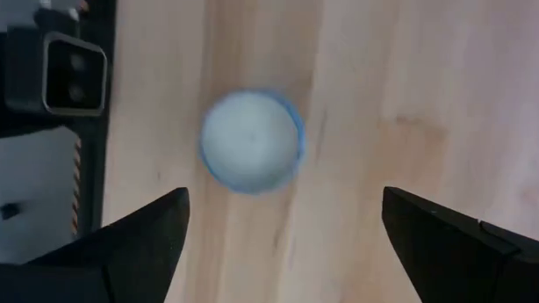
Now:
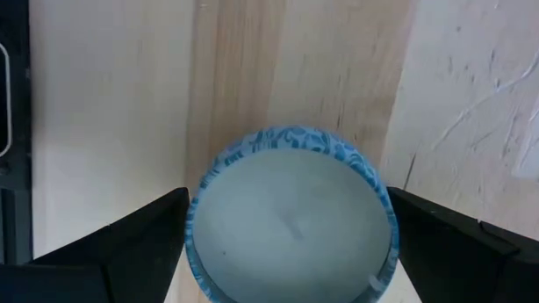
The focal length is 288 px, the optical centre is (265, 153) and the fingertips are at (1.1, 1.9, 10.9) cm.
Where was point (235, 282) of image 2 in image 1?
[224, 168]
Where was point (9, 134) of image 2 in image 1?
[102, 99]
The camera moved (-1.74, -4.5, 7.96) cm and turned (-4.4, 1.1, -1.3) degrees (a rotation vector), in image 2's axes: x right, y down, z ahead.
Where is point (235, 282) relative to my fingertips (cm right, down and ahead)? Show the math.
In image 1: (224, 168)
Lens distortion: small
Corrected for the turn = (224, 168) rotated by (4.4, -1.1, 1.3) degrees = (218, 145)
Shift in y = 145 - 282 = -137 px
Pixels from centre = 145 - 153 = -8 px
Depth = (focal length * move down - pixels from centre * move ahead) / shift = (288 * (-4.5) - (-8) * 7.96) / (-137) = (-1296 - (-63.68)) / (-137) = -1232.32 / (-137) = 9.0 cm
Right of the camera = (x - centre x) * depth / focal length = (235 - 265) * 9.0 / 288 = -0.9 cm
Down from the camera = (y - centre y) * depth / focal length = (282 - 153) * 9.0 / 288 = 4.0 cm
From the fingertips = (right, down, depth) - fingertips = (-0.9, 4.0, 9.0) - (1.1, 1.9, 10.9) = (-2.0, 2.1, -1.9) cm
Would closing now pinch that exact spot? maybe
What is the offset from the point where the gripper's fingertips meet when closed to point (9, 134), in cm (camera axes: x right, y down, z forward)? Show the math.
In image 1: (102, 99)
Lens distortion: small
Corrected for the turn = (102, 99) rotated by (4.4, -1.1, 1.3) degrees = (93, 71)
Shift in x = 93 - 9 = 84 px
Pixels from centre = 93 - 265 = -172 px
Depth = (focal length * move right - pixels from centre * move ahead) / shift = (288 * (-1.74) - (-172) * 7.96) / 84 = (-501.12 - (-1369.12)) / 84 = 868 / 84 = 10.3 cm
Right of the camera = (x - centre x) * depth / focal length = (9 - 265) * 10.3 / 288 = -9.2 cm
Down from the camera = (y - centre y) * depth / focal length = (134 - 153) * 10.3 / 288 = -0.7 cm
From the fingertips = (right, down, depth) - fingertips = (-9.2, -0.7, 10.3) - (1.1, 1.9, 10.9) = (-10.3, -2.6, -0.6) cm
Would closing now pinch that exact spot? no
